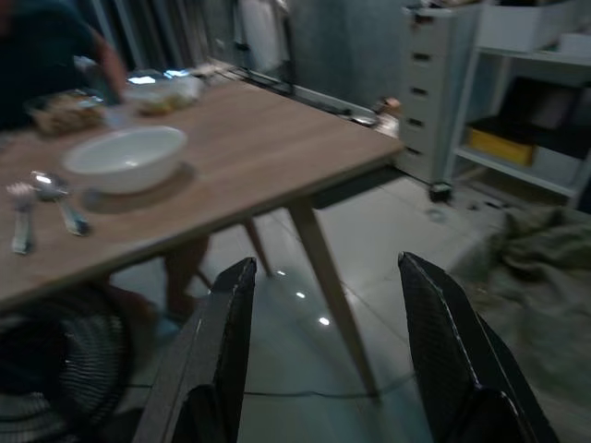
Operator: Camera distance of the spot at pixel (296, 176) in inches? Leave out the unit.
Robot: 19.5
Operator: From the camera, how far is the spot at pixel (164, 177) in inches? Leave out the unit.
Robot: 19.7
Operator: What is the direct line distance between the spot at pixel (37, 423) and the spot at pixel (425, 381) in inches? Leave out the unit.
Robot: 32.6
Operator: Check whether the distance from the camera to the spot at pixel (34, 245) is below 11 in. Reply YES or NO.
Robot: NO
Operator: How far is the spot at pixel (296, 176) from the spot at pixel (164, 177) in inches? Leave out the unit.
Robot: 7.0
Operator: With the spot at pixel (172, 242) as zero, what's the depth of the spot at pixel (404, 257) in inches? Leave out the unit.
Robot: -12.1
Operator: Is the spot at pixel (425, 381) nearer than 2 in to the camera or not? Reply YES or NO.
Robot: NO
